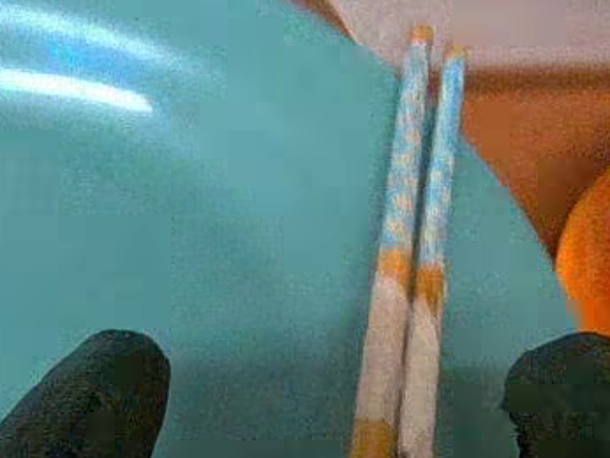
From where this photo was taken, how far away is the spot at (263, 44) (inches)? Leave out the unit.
6.3
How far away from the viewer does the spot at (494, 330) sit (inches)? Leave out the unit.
4.9
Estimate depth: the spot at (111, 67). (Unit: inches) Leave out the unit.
6.2
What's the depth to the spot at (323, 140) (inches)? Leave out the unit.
6.0
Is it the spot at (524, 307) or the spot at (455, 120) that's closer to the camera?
spot at (524, 307)
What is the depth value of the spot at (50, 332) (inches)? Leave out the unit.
4.9
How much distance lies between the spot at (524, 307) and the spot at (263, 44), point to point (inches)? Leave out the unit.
3.1
